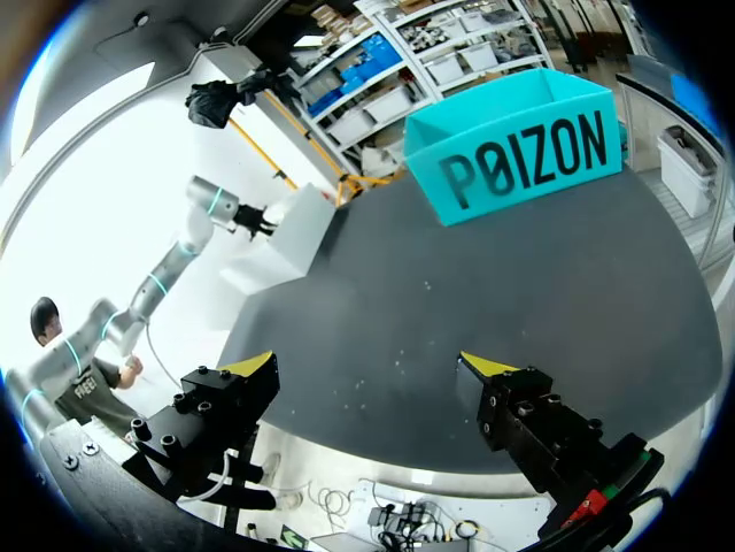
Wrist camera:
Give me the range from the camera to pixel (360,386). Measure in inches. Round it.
13 inches.
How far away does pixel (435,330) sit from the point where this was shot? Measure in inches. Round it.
13 inches.
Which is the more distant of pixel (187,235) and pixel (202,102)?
Pixel (202,102).
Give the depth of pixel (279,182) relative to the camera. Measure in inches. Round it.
82 inches.
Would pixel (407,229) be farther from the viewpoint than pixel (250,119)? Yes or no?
No.
